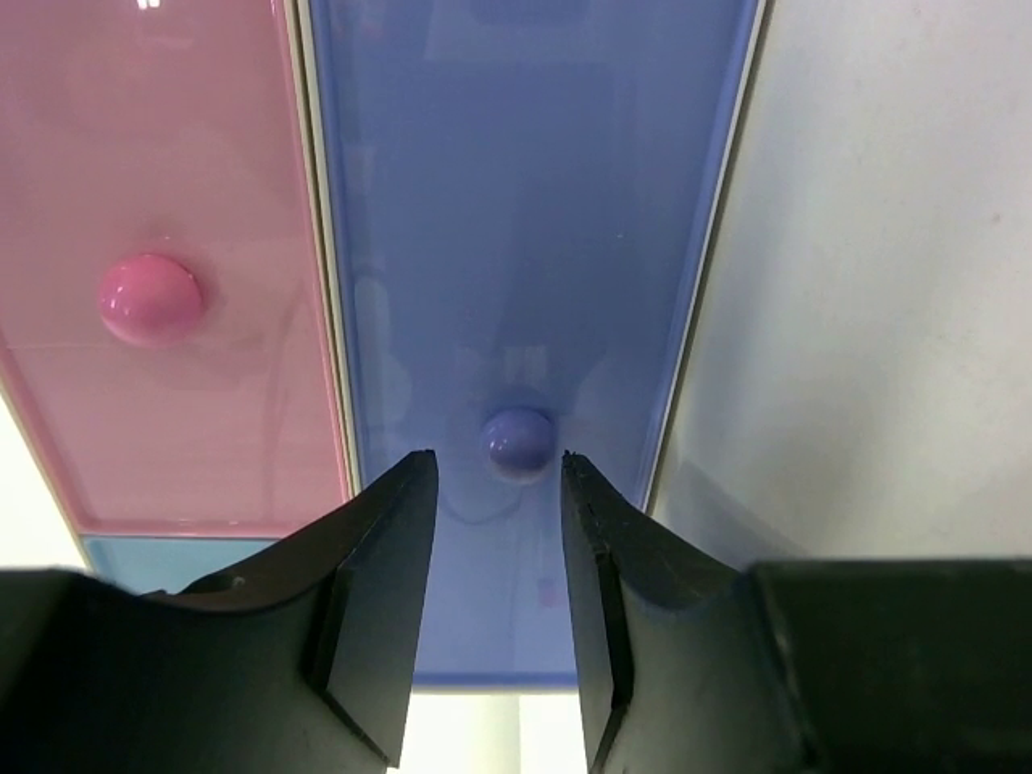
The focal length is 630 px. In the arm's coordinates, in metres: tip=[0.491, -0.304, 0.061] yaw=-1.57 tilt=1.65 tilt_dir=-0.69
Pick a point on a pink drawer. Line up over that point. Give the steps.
Pink drawer: pixel (152, 137)
Going straight down, the gripper lands at: (493, 466)
Error right in the image ≈ 0.063 m, ignoring height (the point only appears left of the landing spot because of the viewpoint)
Error up in the image ≈ -0.018 m, ignoring height (the point only appears above the landing spot because of the viewpoint)
Image right, in the arm's axes = (cos(yaw), sin(yaw)) = (cos(-1.57), sin(-1.57)) = (0.001, -1.000)
Image up, in the arm's axes = (-sin(yaw), cos(yaw)) = (1.000, 0.001)
Move = error right × image right + error up × image up = 0.063 × (0.001, -1.000) + (-0.018) × (1.000, 0.001) = (-0.018, -0.063) m
Goal = tip + move = (0.491, -0.304) + (-0.018, -0.063) = (0.473, -0.367) m
Distance to move = √((-0.018)² + (-0.063)²) = 0.066 m
Lined up to begin with (within 0.02 m)? 0.066 ≥ 0.02, so no
